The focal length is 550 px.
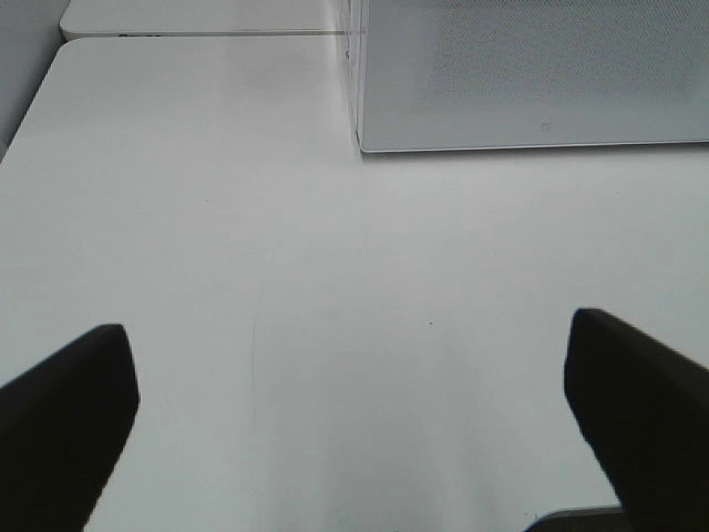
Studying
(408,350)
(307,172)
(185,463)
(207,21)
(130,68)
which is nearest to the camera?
(185,463)

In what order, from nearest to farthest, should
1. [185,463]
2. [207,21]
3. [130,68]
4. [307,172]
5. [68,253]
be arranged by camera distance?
[185,463] → [68,253] → [307,172] → [130,68] → [207,21]

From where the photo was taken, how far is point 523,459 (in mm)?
358

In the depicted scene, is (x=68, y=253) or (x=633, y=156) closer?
(x=68, y=253)

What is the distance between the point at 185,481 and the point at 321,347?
0.125 m

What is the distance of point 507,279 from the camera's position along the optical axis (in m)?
0.452

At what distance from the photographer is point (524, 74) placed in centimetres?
48.7

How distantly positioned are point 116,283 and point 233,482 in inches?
7.55

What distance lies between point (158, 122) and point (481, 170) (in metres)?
0.338

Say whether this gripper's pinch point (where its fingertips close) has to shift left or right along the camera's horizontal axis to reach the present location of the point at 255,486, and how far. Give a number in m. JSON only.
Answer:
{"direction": "left", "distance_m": 0.061}

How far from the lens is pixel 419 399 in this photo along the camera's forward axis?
0.382m

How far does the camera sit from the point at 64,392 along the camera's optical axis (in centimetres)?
9.4

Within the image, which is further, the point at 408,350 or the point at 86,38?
the point at 86,38

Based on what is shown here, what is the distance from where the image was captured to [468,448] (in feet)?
1.185

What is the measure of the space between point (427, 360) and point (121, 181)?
1.085 feet

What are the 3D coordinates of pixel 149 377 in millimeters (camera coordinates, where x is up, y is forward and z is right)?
(-96, 390, -144)

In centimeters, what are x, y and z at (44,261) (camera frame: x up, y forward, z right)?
(-1.6, 45.6, -25.4)

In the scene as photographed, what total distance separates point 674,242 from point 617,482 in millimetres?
445

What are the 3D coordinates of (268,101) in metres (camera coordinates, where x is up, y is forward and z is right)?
(0.155, 0.608, -0.093)

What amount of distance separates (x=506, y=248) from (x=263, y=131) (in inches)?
10.87

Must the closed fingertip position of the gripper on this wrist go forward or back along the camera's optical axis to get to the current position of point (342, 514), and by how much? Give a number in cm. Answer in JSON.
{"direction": "forward", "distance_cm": 21.3}

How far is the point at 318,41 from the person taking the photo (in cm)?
69.1

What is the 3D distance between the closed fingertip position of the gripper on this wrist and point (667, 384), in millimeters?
61

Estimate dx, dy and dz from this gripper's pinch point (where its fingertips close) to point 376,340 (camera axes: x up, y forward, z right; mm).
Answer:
(-43, 292, 18)

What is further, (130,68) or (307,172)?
(130,68)

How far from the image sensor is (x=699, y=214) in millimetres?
505

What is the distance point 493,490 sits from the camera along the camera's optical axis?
345mm
